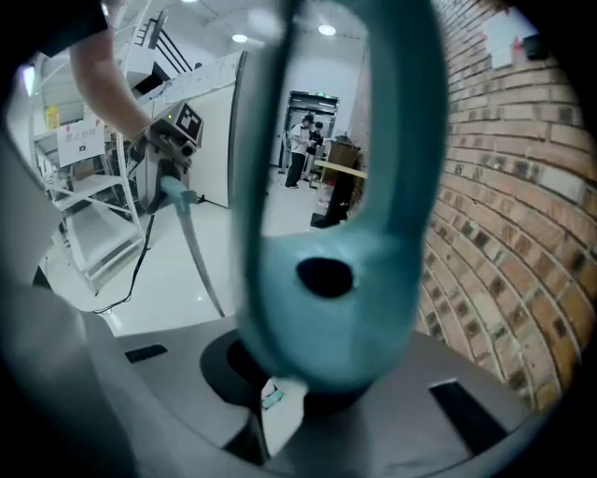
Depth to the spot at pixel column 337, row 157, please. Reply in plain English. The spot at pixel column 337, row 157 sits about 1.8 meters away.
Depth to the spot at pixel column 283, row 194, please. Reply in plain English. The spot at pixel column 283, row 194 sits about 2.5 meters away.
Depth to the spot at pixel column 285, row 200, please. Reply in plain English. The spot at pixel column 285, row 200 sits about 2.3 meters away.
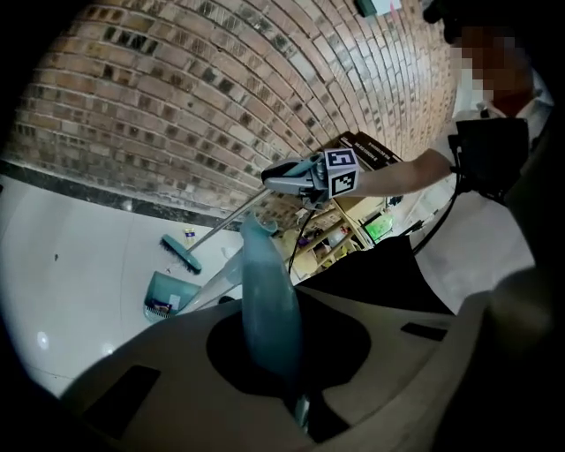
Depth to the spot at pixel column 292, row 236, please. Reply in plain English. The spot at pixel column 292, row 236 sits about 1.0 meters away.
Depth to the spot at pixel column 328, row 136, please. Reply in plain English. The spot at pixel column 328, row 136 sits about 0.6 meters away.
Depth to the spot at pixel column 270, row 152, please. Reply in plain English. The spot at pixel column 270, row 152 sits about 0.6 meters away.
